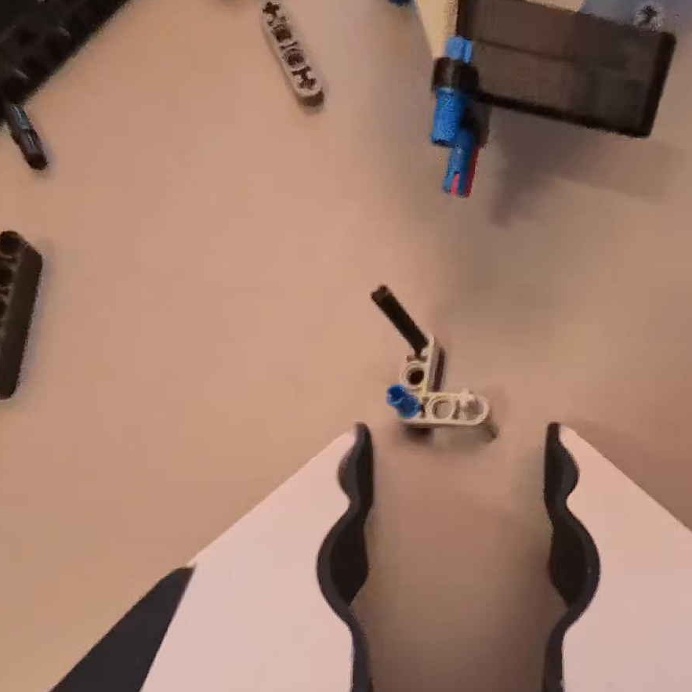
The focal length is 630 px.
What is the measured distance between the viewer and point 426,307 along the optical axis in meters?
0.168

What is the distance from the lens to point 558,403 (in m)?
0.154

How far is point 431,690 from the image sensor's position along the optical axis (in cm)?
13.0

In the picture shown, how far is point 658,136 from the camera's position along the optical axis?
0.595 ft

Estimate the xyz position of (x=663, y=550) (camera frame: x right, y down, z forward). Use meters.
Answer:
(0.048, 0.031, 0.083)

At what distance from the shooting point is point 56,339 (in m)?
0.174

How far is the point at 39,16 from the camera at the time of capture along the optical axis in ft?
0.659

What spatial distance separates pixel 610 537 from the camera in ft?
0.288

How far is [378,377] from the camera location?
0.162 meters

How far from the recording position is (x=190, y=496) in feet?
0.508
